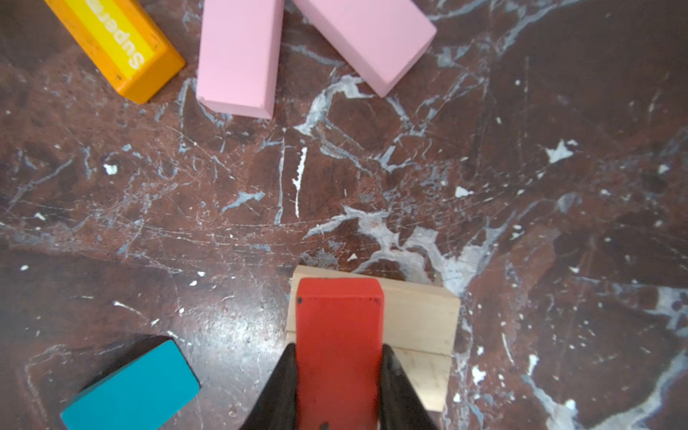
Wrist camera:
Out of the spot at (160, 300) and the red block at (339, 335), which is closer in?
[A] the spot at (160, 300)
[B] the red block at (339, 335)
[B]
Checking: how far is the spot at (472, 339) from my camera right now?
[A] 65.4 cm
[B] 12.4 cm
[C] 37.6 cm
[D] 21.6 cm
[B]
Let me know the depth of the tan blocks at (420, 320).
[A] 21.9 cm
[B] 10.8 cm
[B]
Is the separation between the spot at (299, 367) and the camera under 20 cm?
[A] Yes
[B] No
[A]
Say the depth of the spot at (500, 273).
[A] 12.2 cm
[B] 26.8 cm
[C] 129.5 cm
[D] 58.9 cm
[A]
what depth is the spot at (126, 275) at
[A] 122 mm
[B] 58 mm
[A]
